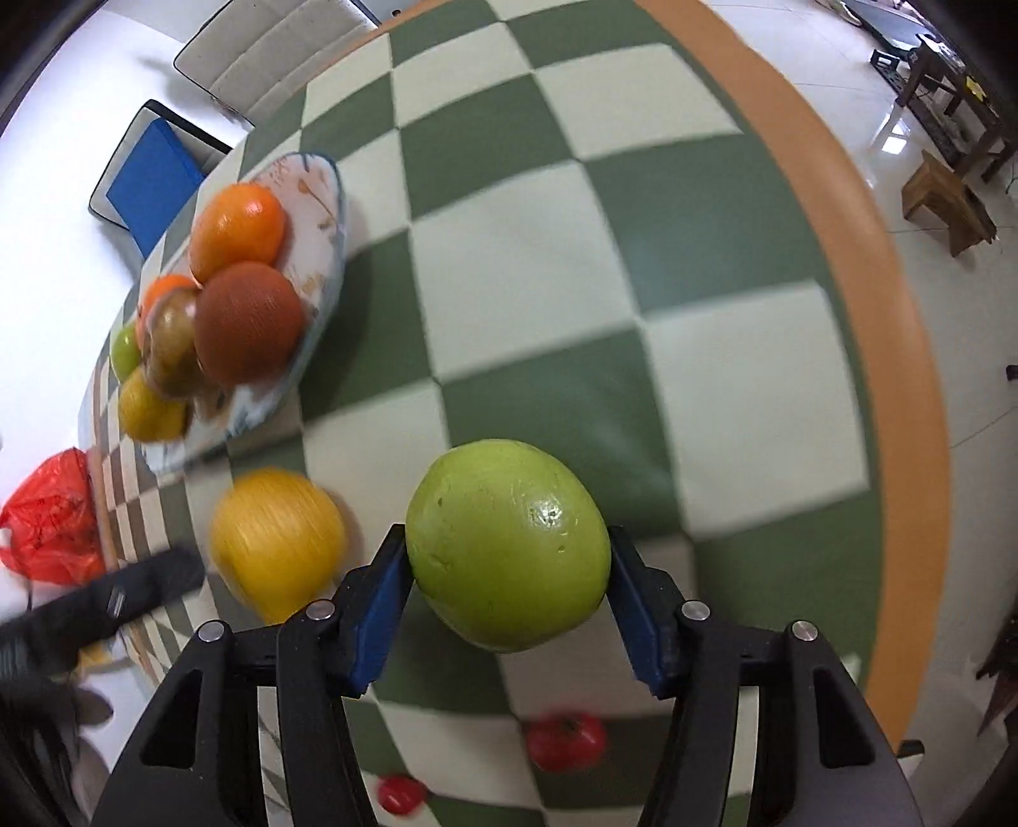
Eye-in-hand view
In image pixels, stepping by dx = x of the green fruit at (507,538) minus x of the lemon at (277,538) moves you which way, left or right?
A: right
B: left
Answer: A
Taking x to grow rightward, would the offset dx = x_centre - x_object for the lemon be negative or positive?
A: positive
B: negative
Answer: A
